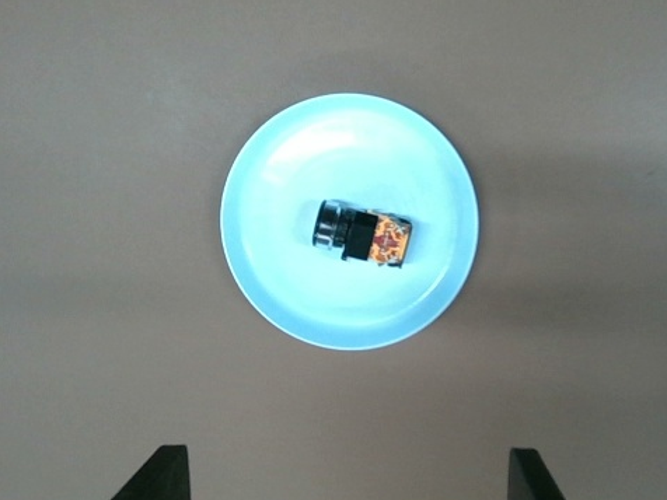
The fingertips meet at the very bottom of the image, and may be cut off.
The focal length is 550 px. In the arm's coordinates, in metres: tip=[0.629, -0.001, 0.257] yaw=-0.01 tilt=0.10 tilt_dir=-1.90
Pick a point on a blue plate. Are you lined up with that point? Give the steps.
Blue plate: pixel (360, 150)
Where the gripper would land: (379, 293)
Error right in the image ≈ -0.011 m
Error up in the image ≈ 0.106 m
Image right, in the arm's axes = (cos(yaw), sin(yaw)) = (cos(-0.01), sin(-0.01)) = (1.000, -0.010)
Image up, in the arm's axes = (-sin(yaw), cos(yaw)) = (0.010, 1.000)
Move = error right × image right + error up × image up = -0.011 × (1.000, -0.010) + 0.106 × (0.010, 1.000) = (-0.010, 0.106) m
Goal = tip + move = (0.629, -0.001) + (-0.010, 0.106) = (0.619, 0.105) m
Distance to move = √((-0.010)² + 0.106²) = 0.106 m
Lined up (within 0.02 m)? 0.106 ≥ 0.02, so no
